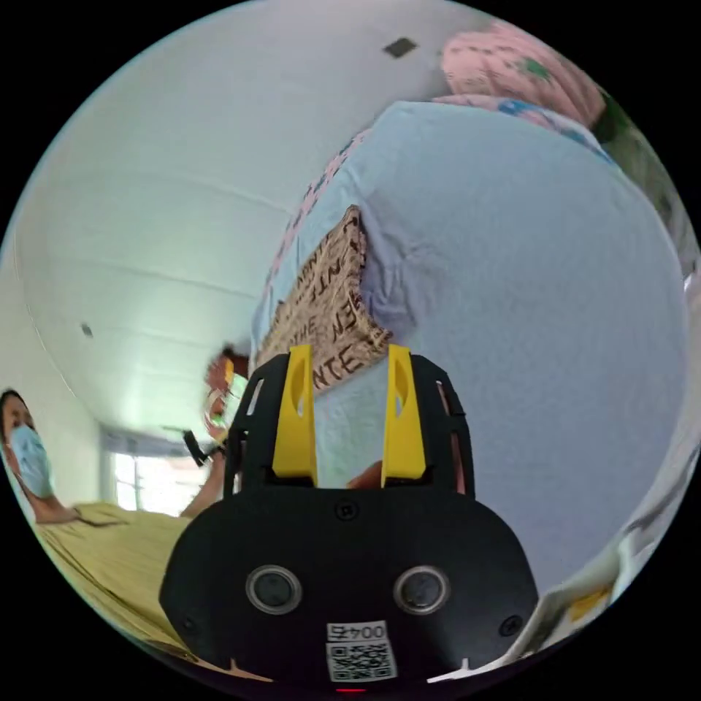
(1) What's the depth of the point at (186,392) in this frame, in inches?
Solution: Looks like 69 inches.
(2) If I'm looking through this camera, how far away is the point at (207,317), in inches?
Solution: I'd estimate 47 inches.
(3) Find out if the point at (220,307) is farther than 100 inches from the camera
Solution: no
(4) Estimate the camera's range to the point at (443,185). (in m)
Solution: Maybe 0.19 meters.
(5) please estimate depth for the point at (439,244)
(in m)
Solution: Maybe 0.20 meters.
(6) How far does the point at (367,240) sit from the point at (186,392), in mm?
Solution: roughly 2338 millimeters
